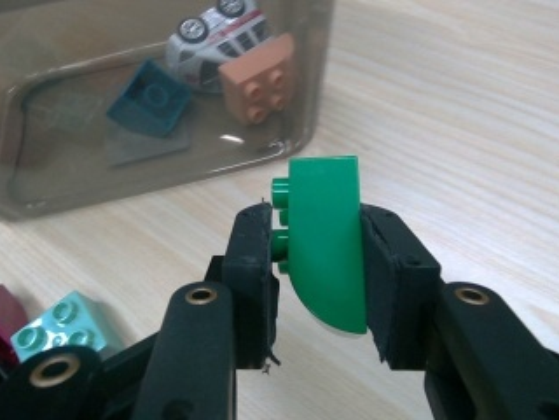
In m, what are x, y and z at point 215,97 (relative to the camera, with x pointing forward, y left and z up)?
(0.238, 0.040, 0.071)

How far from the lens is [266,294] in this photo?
77 mm

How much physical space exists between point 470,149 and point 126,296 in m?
0.200

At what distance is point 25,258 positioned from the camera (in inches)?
7.93

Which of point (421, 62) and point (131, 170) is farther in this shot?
point (421, 62)

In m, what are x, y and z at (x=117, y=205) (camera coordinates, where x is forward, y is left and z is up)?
(0.213, 0.091, 0.002)

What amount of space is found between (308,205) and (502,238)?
128mm

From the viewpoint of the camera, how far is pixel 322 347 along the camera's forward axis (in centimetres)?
16.7

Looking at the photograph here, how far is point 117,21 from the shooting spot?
0.295 metres

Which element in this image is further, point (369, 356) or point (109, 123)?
point (109, 123)

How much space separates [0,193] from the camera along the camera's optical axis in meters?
0.201

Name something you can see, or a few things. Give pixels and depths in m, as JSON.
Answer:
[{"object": "bench", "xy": [523, 132], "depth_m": 0.216}]

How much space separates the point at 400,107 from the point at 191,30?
0.429 ft

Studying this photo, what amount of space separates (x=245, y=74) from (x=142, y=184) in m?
0.083

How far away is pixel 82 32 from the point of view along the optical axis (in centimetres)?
28.8

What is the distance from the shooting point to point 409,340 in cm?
7.8

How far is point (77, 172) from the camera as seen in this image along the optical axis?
0.729 feet

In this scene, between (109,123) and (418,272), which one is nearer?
(418,272)
